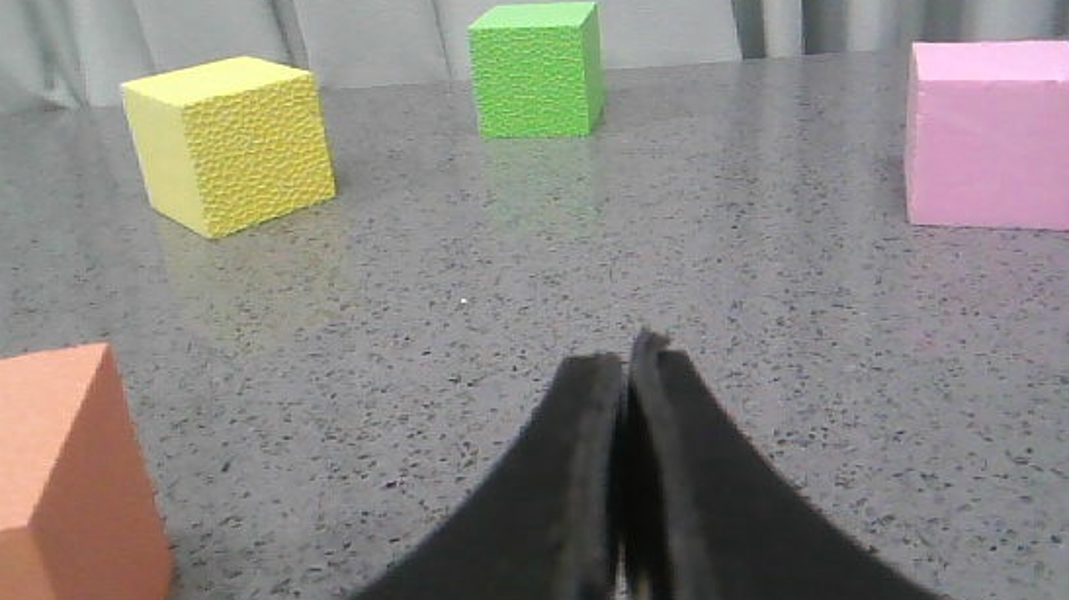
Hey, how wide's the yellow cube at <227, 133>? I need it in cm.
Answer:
About 8.4cm
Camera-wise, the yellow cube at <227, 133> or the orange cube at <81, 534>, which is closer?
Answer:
The orange cube
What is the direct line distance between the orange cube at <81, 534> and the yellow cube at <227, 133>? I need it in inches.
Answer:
About 10.0in
